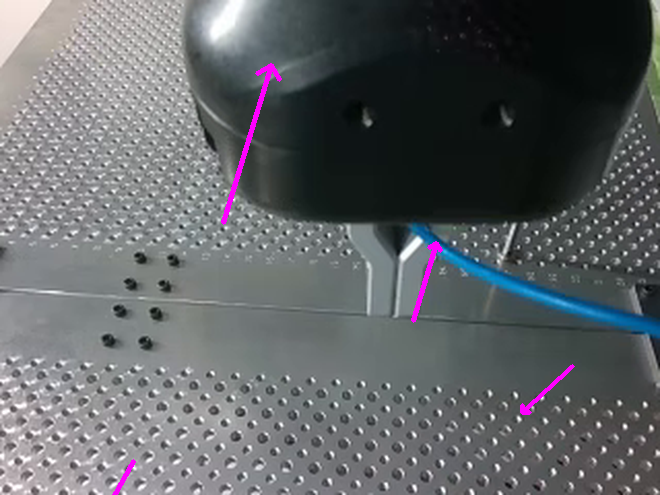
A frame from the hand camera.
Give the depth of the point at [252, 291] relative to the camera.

~55.5 cm

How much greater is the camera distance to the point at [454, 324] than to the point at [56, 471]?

~8.5 cm

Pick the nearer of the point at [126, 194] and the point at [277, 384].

The point at [277, 384]

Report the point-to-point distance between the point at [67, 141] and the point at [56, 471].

~38.2 cm

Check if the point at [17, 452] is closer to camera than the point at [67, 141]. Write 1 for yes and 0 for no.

1

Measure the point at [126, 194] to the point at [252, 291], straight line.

~18.4 cm

